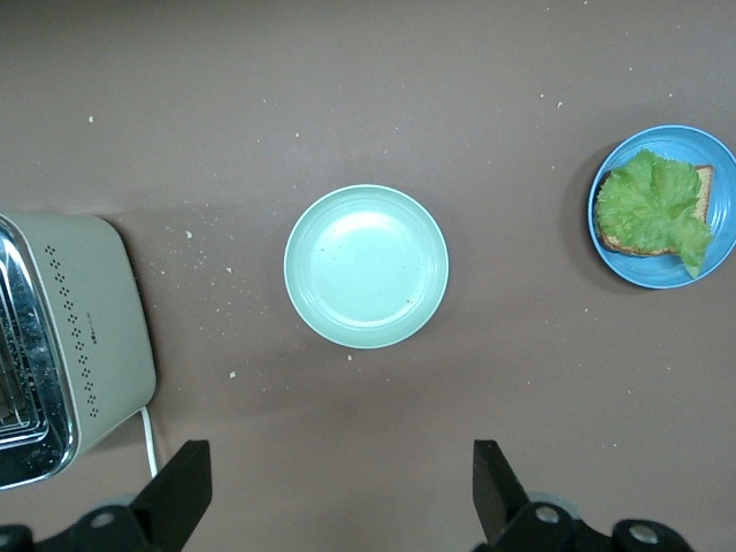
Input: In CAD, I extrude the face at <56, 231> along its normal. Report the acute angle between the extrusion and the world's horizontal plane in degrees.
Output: 1
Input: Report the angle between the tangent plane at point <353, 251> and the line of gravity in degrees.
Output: 89
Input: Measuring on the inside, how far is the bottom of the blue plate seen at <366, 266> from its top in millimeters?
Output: 16
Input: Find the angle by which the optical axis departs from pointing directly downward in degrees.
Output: 5
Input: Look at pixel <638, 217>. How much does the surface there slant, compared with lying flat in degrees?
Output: 4
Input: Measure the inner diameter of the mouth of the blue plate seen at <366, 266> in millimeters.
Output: 186
